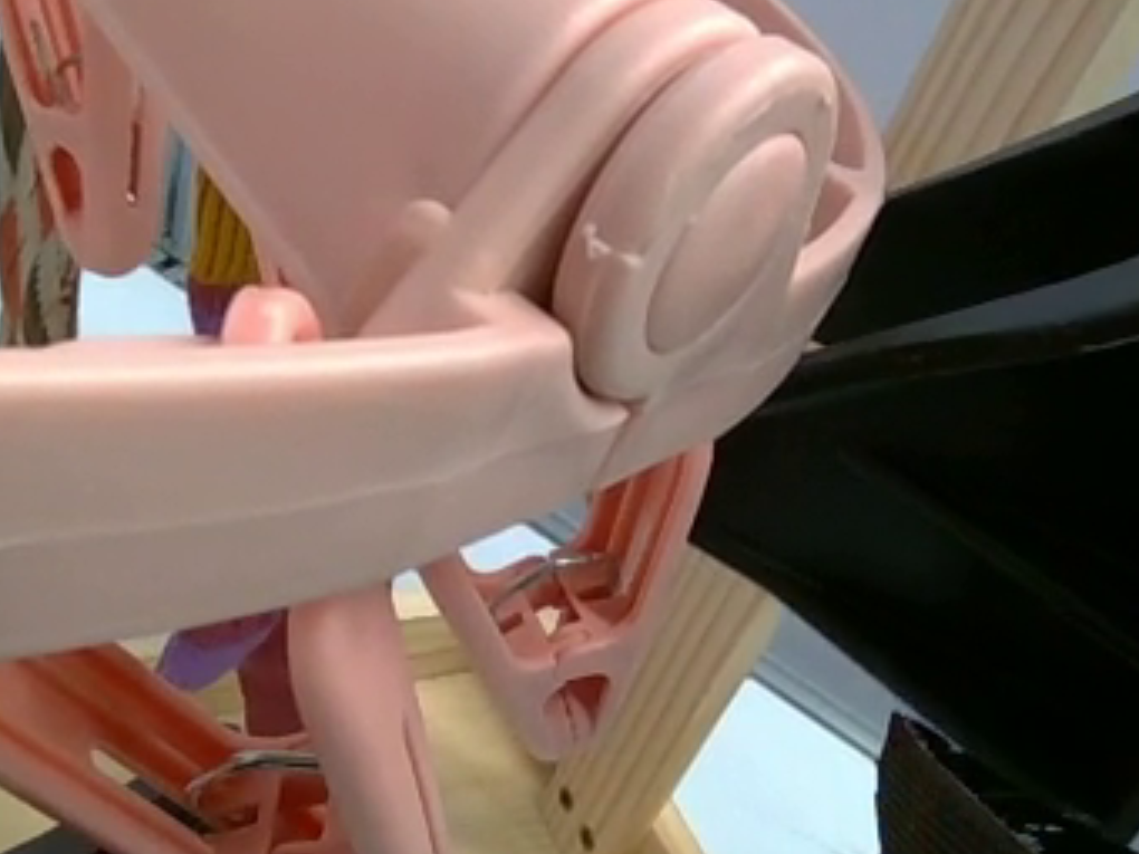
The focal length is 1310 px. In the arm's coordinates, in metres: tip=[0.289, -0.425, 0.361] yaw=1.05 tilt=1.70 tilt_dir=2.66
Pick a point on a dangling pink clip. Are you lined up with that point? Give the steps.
Dangling pink clip: pixel (283, 795)
Spot straight below the gripper: (558, 738)
Gap right in the picture ≈ -0.031 m
Gap up in the picture ≈ -0.035 m
Picture right, in the arm's axes = (cos(yaw), sin(yaw)) = (cos(1.05), sin(1.05)) = (0.498, 0.867)
Picture up, in the arm's axes = (-sin(yaw), cos(yaw)) = (-0.867, 0.498)
Move = gap right · picture right + gap up · picture up = -0.031 · (0.498, 0.867) + (-0.035) · (-0.867, 0.498) = (0.015, -0.044) m
Goal = tip + move = (0.289, -0.425) + (0.015, -0.044) = (0.304, -0.469) m
Length of the move = √(0.015² + (-0.044)²) = 0.046 m
Lined up (within 0.02 m)? 0.046 ≥ 0.02, so no
